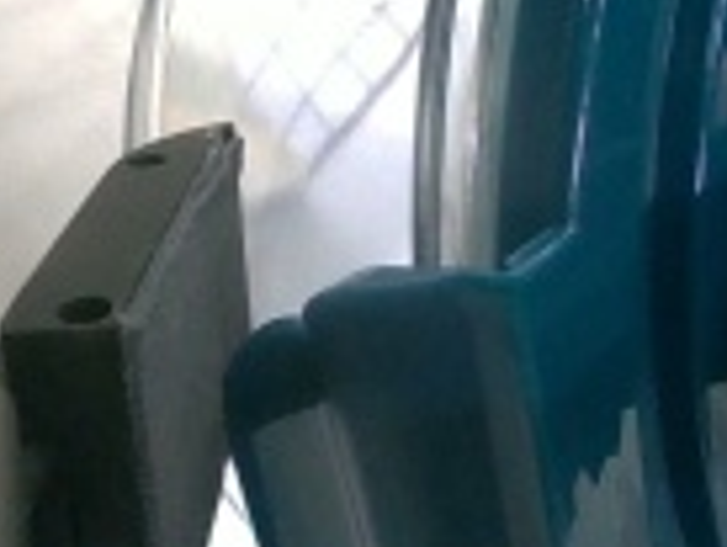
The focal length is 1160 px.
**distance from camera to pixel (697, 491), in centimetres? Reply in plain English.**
10.2 centimetres from the camera.

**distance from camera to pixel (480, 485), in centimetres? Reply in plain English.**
8.4 centimetres from the camera.

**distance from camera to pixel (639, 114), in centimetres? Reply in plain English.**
9.2 centimetres from the camera.

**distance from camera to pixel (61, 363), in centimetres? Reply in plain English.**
7.8 centimetres from the camera.

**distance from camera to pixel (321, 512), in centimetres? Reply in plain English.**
9.9 centimetres from the camera.

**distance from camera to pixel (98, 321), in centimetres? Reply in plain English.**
8.2 centimetres from the camera.

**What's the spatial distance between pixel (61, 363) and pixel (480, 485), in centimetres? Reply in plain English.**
I get 3.1 centimetres.

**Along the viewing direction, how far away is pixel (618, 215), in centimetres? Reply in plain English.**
8.9 centimetres, roughly.

